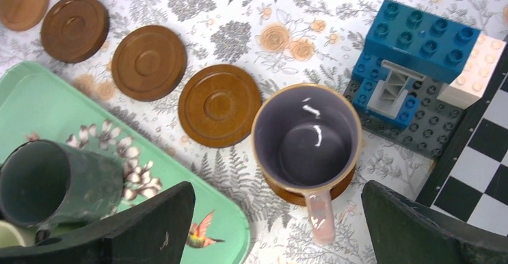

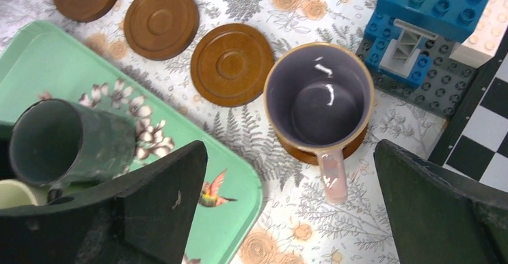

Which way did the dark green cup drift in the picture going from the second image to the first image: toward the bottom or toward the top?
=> Toward the bottom
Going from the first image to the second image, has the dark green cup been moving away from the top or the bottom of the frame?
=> The bottom
